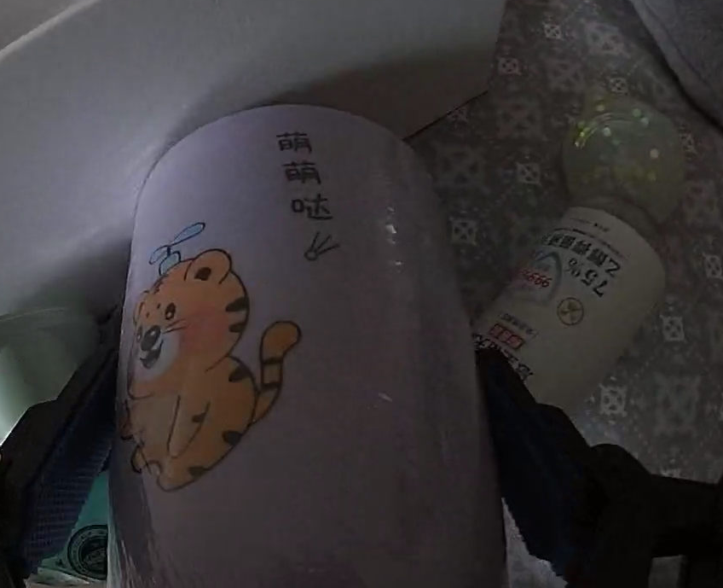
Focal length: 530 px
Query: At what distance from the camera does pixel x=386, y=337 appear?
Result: about 9.1cm
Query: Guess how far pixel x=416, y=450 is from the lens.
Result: about 8.3cm
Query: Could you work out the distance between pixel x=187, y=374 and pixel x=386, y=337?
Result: about 3.4cm
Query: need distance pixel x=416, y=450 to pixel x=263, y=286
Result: about 3.8cm
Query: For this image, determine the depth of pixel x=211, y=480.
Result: about 7.6cm
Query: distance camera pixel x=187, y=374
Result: about 8.5cm
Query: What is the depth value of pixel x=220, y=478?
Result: about 7.6cm
